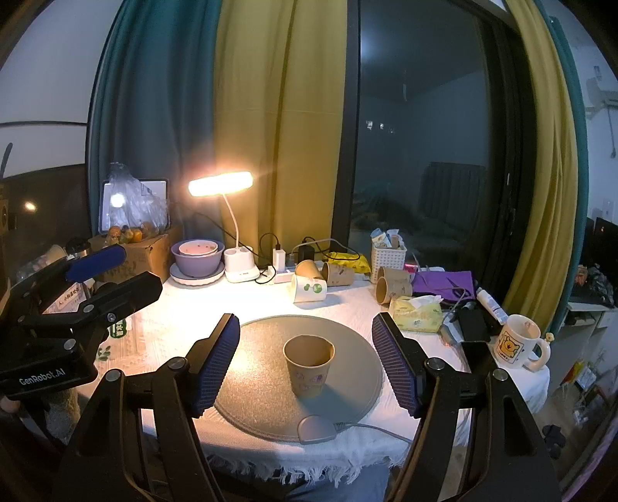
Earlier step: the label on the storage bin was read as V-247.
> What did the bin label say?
V-247
> Less than 100 centimetres from the camera: is that where the round grey mat @ x=348, y=340 is?
yep
> Compute the depth of the white textured cloth @ x=174, y=321 in camera coordinates. Give it in cm. Just the number.
47.0
> Can you estimate how far the round grey mat @ x=348, y=340 is from the glowing desk lamp @ x=220, y=184? Give it in cm. Just the number.
45.3
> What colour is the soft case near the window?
Purple
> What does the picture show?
A robot gripper faces a cloth-covered table holding a paper cup on a round mat, a lamp, a mug and other household items, with curtains and a dark window behind.
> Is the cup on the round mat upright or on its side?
Upright
